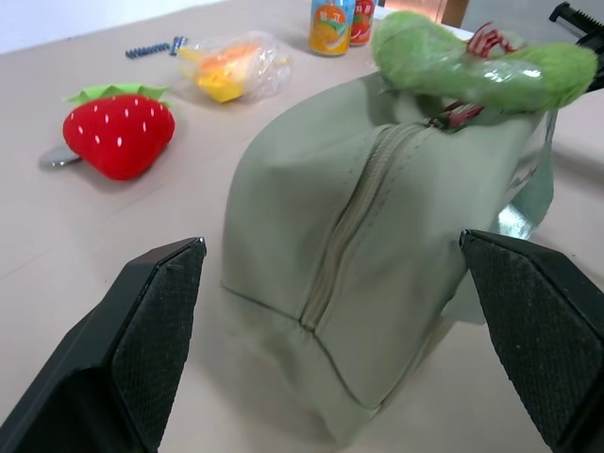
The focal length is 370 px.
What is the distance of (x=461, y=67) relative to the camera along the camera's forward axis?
12.3 centimetres

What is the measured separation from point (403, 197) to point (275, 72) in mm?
397

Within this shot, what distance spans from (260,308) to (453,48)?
0.115 metres

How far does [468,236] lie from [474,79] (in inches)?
2.27

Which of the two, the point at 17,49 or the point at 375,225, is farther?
the point at 17,49

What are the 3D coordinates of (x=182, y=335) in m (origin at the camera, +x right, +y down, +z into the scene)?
(-0.027, 0.025, 0.084)

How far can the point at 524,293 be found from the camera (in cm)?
7.6

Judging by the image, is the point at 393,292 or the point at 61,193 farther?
the point at 61,193

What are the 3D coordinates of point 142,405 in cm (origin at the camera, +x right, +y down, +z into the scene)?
(-2.8, 3.2, 6.5)

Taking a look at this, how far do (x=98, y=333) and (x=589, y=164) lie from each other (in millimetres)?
476

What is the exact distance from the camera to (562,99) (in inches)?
5.12

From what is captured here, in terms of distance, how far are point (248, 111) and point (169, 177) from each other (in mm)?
137

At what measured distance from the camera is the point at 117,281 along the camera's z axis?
0.073 meters

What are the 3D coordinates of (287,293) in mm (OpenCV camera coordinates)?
(-5, 25, 139)

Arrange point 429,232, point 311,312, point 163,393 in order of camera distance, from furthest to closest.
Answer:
point 311,312, point 429,232, point 163,393

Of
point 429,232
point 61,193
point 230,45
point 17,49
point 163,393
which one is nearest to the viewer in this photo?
point 163,393

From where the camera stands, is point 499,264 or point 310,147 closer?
point 499,264

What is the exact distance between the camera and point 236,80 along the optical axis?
408mm

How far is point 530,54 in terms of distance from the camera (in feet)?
0.428

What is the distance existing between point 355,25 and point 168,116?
13.79 inches

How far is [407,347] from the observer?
0.404ft

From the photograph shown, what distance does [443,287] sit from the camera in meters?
0.108

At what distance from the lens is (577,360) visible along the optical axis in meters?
0.062
